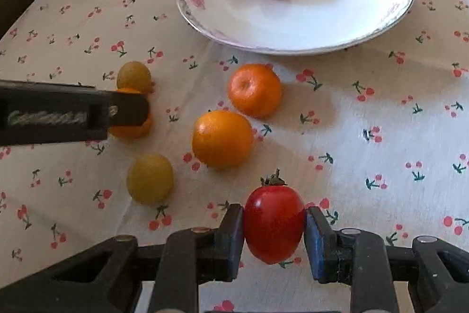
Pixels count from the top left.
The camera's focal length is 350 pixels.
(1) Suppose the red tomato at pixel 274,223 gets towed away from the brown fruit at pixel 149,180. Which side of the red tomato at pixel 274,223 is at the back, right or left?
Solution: left
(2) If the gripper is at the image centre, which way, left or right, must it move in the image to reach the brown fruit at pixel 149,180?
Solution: left
